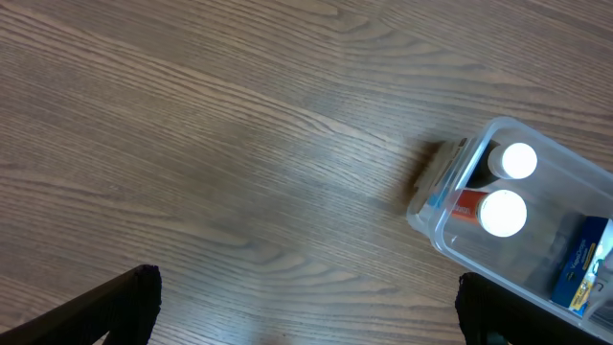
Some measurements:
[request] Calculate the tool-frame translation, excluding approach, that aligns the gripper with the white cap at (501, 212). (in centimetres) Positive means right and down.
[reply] (+14.1, +5.1)
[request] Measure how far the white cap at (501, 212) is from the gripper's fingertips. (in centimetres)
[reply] 19.1
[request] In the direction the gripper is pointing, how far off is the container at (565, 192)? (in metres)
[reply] 0.257
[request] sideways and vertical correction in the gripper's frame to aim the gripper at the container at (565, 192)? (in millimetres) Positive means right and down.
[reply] (+314, +113)
